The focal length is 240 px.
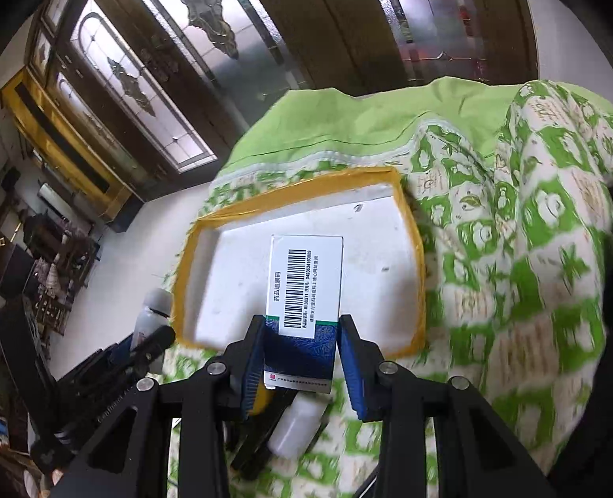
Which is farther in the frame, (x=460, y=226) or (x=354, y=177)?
(x=354, y=177)

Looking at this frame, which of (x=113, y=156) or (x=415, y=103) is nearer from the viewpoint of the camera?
(x=415, y=103)

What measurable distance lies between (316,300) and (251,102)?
126.0cm

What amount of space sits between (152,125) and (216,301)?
1.693m

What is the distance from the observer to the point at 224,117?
1.180 m

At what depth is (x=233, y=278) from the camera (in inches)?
12.54

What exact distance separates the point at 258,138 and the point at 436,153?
264 mm

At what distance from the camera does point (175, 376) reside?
264mm

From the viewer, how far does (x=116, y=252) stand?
1970mm

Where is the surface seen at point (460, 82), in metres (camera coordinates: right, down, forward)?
(0.275, -0.301, 0.293)

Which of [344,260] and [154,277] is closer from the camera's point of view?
[344,260]

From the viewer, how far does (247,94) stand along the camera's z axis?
1.021 m

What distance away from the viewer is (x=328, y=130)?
1.149ft

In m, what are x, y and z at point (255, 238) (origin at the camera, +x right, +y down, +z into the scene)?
(-0.072, -0.015, 0.337)

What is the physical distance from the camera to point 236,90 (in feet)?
3.298

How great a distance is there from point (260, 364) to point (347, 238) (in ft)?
0.651

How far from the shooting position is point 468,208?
19.3 centimetres

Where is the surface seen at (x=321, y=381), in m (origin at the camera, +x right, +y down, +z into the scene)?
(0.007, 0.063, 0.103)

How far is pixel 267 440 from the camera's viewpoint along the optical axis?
0.181 metres

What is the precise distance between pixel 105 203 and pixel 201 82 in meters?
1.985

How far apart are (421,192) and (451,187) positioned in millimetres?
37

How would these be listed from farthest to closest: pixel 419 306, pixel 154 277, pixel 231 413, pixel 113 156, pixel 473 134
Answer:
1. pixel 113 156
2. pixel 154 277
3. pixel 473 134
4. pixel 419 306
5. pixel 231 413

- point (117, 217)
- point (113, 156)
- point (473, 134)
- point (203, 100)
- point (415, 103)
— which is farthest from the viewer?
point (117, 217)
